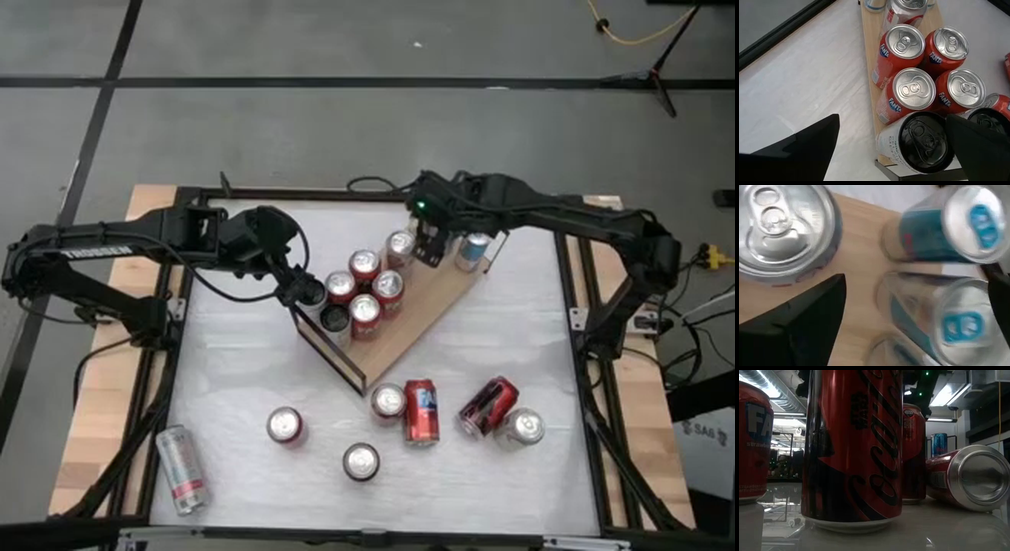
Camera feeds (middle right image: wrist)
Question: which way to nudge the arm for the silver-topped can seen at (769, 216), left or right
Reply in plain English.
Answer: Hmm, left.

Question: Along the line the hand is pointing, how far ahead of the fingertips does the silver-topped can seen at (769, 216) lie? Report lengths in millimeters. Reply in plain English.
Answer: 9 mm in the pointing direction.

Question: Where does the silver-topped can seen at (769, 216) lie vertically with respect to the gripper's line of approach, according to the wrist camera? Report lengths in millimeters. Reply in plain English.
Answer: That's 33 mm up, gripper frame.

